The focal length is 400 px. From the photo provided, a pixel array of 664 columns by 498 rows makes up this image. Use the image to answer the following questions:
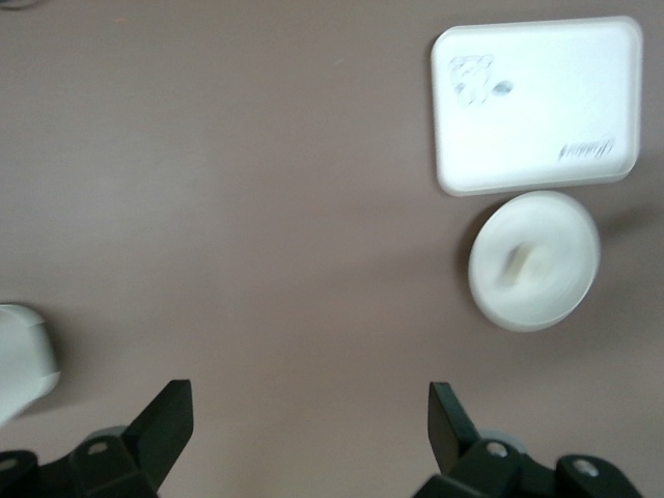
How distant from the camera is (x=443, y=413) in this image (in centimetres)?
12.6

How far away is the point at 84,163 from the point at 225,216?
0.185m

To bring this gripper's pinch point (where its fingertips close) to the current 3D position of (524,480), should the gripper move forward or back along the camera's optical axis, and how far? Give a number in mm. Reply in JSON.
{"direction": "back", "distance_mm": 66}

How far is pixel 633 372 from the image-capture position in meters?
0.660

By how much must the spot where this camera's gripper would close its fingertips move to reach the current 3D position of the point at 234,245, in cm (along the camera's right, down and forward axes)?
(-12.5, -7.3, 37.9)

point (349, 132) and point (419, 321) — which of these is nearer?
point (349, 132)

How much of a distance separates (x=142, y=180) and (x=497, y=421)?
25.07 inches

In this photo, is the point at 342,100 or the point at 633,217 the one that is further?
the point at 633,217

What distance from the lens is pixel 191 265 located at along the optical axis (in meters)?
0.540

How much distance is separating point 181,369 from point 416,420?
1.179 feet

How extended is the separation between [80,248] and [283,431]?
0.378 m

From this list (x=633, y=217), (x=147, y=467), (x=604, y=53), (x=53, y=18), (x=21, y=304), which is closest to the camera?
(x=147, y=467)

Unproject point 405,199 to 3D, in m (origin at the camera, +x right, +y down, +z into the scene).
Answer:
(0.098, -0.075, 0.565)

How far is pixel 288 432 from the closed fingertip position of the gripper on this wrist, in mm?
479

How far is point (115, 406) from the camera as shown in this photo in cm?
55.5

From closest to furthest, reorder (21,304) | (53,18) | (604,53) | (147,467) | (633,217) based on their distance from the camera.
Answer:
1. (147,467)
2. (53,18)
3. (21,304)
4. (604,53)
5. (633,217)

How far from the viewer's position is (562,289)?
612 millimetres

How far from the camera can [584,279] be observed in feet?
1.988

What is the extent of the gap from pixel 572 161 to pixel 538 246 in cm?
13.3

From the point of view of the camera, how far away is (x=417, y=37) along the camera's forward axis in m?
0.534

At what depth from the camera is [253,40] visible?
50.8 cm

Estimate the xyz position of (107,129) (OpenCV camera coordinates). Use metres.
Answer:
(-0.286, -0.156, 0.501)

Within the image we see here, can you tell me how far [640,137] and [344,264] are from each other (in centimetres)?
48.4

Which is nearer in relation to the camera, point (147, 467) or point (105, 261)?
point (147, 467)

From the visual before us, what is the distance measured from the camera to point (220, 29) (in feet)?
1.645

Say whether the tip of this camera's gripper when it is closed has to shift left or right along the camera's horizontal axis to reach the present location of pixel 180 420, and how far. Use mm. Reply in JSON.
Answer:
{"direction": "left", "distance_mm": 44}

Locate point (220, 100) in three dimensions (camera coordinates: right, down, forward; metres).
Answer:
(-0.147, -0.197, 0.514)
